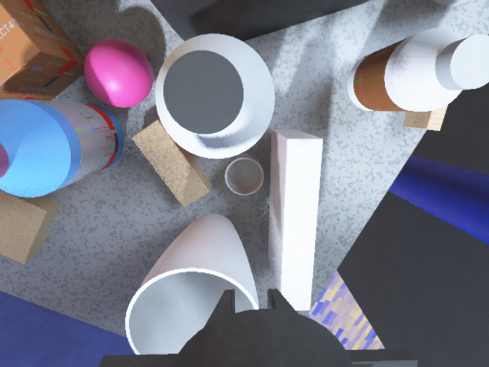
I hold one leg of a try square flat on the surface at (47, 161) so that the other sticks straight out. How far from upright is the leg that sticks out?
52°.

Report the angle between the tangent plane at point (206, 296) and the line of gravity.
8°.

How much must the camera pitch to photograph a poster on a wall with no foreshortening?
75°.

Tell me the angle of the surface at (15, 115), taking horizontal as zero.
52°.

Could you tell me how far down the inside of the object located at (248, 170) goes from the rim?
2.4cm.

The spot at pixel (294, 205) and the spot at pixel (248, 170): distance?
9.8cm.

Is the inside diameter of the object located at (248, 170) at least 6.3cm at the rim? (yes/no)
No.

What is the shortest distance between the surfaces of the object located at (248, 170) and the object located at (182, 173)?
1.9cm.

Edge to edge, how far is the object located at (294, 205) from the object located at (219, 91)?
2.1cm.

